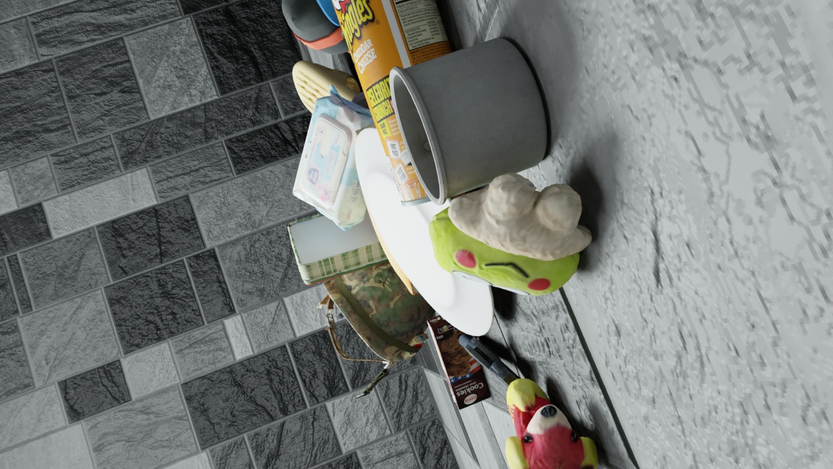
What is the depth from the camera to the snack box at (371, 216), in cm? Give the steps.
Edges: (355, 132), (411, 294)
True size across the line of sight ~ 22.6 cm
Size in pixels = sqrt((411 - 355)**2 + (294 - 132)**2) = 171 px
Focal length ~ 600 px
Distance = focal length * true size / size in pixels = 600 * 22.6 / 171 = 79.3 cm
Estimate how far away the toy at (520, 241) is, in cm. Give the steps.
Edges: (429, 233), (590, 233)
True size across the line of sight ~ 9.3 cm
Size in pixels = 590 - 429 = 161 px
Distance = focal length * true size / size in pixels = 600 * 9.3 / 161 = 34.7 cm
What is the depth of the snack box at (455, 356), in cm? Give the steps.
Edges: (437, 315), (471, 405)
True size across the line of sight ~ 14.2 cm
Size in pixels = sqrt((471 - 437)**2 + (405 - 315)**2) = 96 px
Distance = focal length * true size / size in pixels = 600 * 14.2 / 96 = 88.8 cm
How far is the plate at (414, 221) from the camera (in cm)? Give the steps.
Edges: (363, 129), (475, 336)
True size across the line of sight ~ 24.3 cm
Size in pixels = sqrt((475 - 363)**2 + (336 - 129)**2) = 235 px
Distance = focal length * true size / size in pixels = 600 * 24.3 / 235 = 62.0 cm
